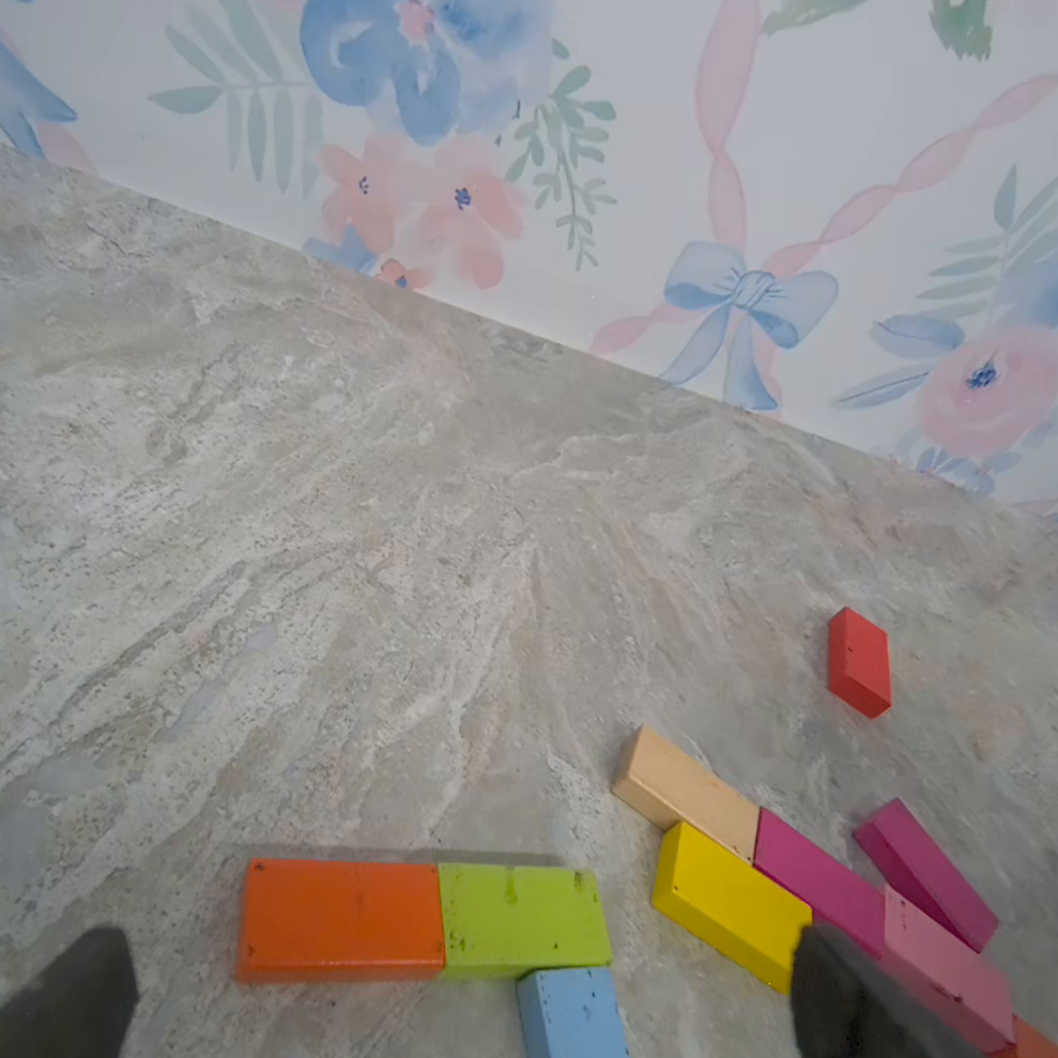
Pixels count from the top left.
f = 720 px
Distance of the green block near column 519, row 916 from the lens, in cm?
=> 23.0
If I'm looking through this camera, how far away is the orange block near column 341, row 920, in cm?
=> 21.0
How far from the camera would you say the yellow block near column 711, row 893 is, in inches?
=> 10.3
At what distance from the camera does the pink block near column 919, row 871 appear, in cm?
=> 31.1
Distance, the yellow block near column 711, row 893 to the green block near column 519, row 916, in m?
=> 0.080
